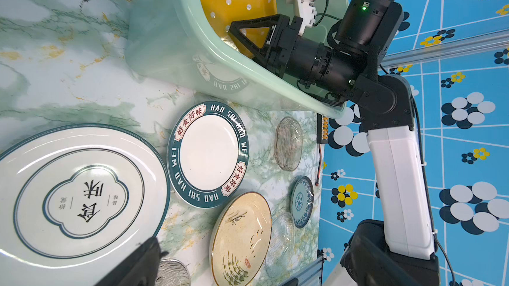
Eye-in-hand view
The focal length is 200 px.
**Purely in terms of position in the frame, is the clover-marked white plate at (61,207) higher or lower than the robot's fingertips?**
higher

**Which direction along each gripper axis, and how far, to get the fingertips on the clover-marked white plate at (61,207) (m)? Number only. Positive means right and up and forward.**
-0.212, -0.078, 0.102

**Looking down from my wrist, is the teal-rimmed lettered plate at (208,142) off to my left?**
yes

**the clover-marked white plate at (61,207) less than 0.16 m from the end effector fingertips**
no

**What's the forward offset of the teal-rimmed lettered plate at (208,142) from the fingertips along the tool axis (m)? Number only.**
0.262

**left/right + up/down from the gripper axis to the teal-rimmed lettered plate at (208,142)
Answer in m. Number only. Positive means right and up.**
-0.082, -0.090

